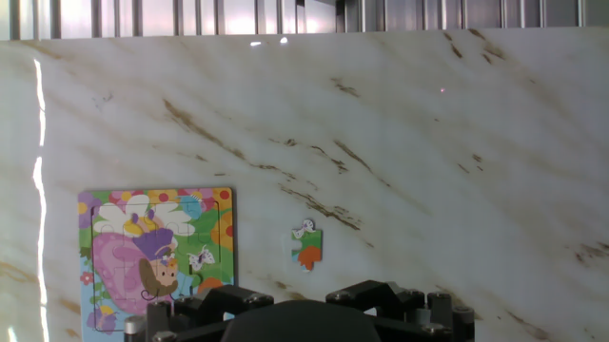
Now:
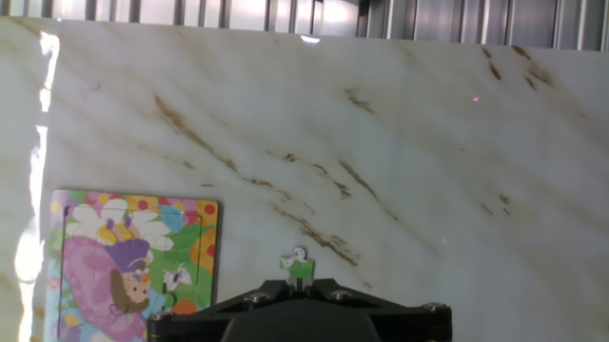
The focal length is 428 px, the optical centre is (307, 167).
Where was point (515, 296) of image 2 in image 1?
[494, 240]
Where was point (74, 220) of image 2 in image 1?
[101, 219]
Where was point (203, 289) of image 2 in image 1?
[225, 266]
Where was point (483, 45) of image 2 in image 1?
[444, 30]
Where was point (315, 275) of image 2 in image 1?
[324, 243]
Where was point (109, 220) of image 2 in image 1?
[134, 215]
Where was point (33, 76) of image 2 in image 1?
[50, 93]
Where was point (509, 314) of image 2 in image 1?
[491, 256]
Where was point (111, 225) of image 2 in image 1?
[136, 219]
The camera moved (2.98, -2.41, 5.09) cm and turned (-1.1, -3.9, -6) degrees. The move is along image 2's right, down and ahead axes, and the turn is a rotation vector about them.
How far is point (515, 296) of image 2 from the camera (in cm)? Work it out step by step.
In image 1: (494, 240)
Lens distortion: small
Corrected for the turn = (494, 240) rotated by (1.1, 3.9, 6) degrees = (520, 255)
Shift in y = 255 − 296 = -41 px
Pixels from centre = 255 − 167 = 88 px
Depth = (focal length × move down − pixels from centre × move ahead) / shift = (428 × (-2.41) − 88 × 5.09) / (-41) = (-1031.48 − 447.92) / (-41) = -1479.4 / (-41) = 36.1 cm
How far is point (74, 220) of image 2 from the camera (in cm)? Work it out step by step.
In image 1: (101, 219)
Lens distortion: small
Corrected for the turn = (101, 219) rotated by (1.1, 3.9, 6) degrees = (132, 190)
Shift in x = 132 − 74 = 58 px
Pixels from centre = 132 − 307 = -175 px
Depth = (focal length × move right − pixels from centre × move ahead) / shift = (428 × 2.98 − (-175) × 5.09) / 58 = (1275.44 − (-890.75)) / 58 = 2166.19 / 58 = 37.3 cm
